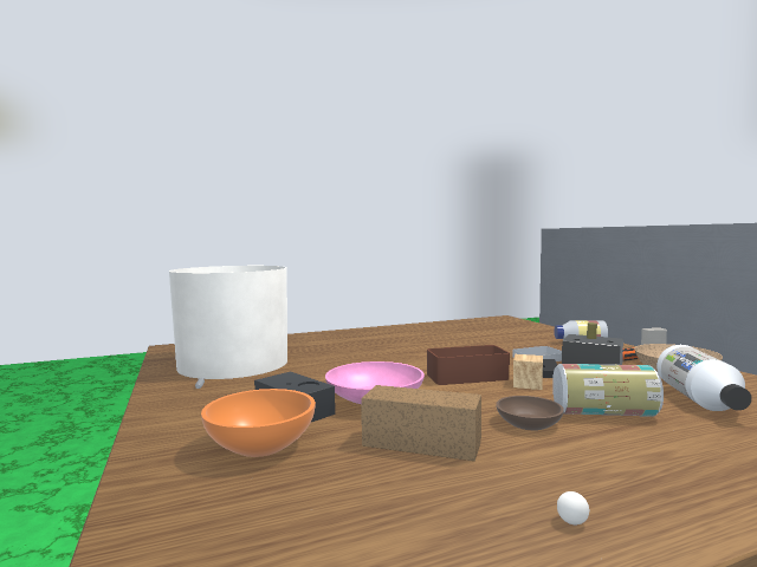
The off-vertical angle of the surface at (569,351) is 0 deg.
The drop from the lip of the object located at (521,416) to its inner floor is 20 mm.
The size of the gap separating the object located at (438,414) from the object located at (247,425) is 54 mm.
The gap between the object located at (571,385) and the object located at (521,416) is 7 mm.
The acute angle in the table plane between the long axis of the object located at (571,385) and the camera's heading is 83 deg.
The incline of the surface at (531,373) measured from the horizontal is 90 deg.
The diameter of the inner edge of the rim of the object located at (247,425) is 117 mm.
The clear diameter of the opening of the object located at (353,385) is 138 mm.
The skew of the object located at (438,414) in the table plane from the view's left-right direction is 19 deg.
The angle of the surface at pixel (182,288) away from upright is 1 deg.
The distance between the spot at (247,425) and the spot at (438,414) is 201 mm.
